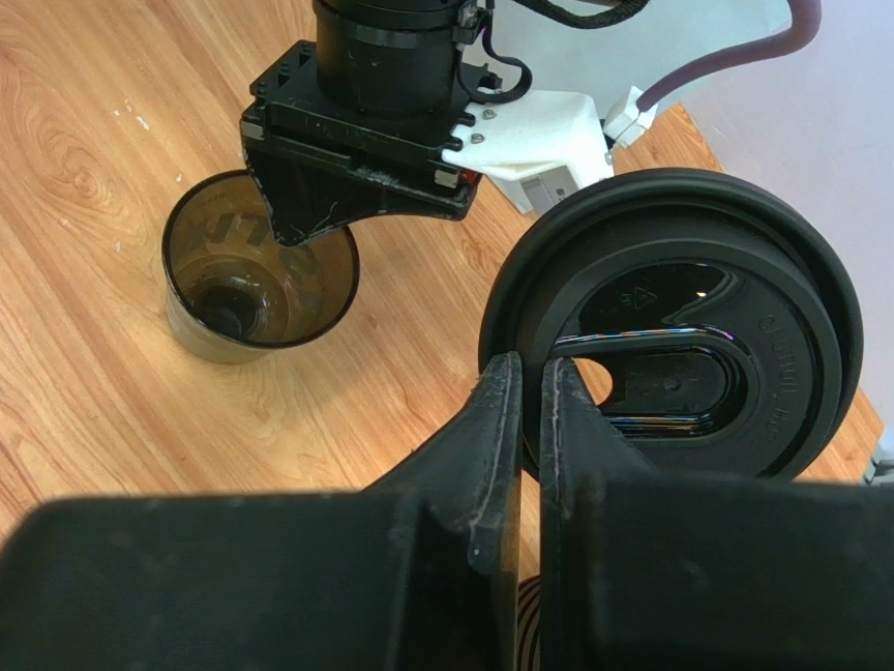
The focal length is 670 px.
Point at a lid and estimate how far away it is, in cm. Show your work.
Location: (699, 314)
Opposite edges: (482, 321), (861, 324)
Apparent size = √((861 - 482)² + (324 - 321)²) = 379 px
Physical size ≈ 8.5 cm
Distance from the camera = focal length · physical size / apparent size = 670 · 8.5 / 379 = 15.0 cm
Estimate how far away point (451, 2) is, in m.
0.239
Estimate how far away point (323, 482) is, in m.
0.384
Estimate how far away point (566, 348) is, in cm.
14.4
